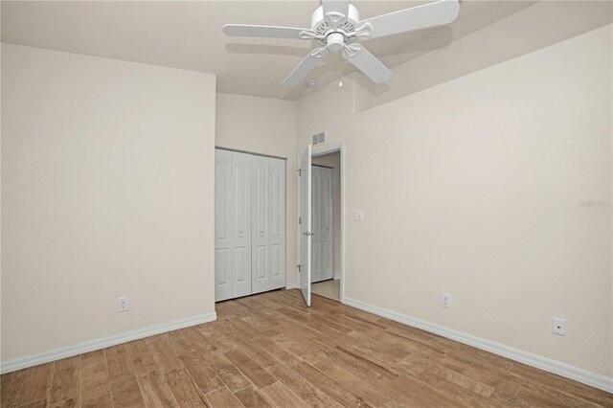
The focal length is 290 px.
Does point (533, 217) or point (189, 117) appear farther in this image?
point (189, 117)

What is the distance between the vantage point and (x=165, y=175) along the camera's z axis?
3070 mm

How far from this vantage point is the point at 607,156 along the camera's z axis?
201 cm

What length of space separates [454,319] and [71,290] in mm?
3536

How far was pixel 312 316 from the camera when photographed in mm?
3385

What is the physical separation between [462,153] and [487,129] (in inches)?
11.1

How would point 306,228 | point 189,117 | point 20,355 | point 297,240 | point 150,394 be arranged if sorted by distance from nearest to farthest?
point 150,394, point 20,355, point 189,117, point 306,228, point 297,240

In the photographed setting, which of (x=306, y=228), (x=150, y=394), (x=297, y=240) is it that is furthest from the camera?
(x=297, y=240)

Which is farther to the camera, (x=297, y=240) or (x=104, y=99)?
(x=297, y=240)

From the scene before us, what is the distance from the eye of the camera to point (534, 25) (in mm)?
2455

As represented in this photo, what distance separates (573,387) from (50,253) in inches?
166

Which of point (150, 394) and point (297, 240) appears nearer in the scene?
point (150, 394)

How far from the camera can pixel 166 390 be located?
204 cm

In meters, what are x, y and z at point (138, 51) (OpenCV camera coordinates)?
(-1.59, -1.44, 2.75)

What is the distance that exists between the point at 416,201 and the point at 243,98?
2751mm

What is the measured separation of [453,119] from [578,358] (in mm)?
2138

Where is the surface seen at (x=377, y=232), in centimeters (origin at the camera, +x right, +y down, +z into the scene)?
(85, 34, 347)

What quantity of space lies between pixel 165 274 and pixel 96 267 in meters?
0.61

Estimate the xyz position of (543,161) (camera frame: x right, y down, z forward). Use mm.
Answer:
(1856, -334, 2275)

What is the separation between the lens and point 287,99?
4.52 m

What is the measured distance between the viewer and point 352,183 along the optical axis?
3762 mm

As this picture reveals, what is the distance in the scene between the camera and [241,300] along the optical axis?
4.01 meters

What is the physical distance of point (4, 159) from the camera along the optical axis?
238 centimetres
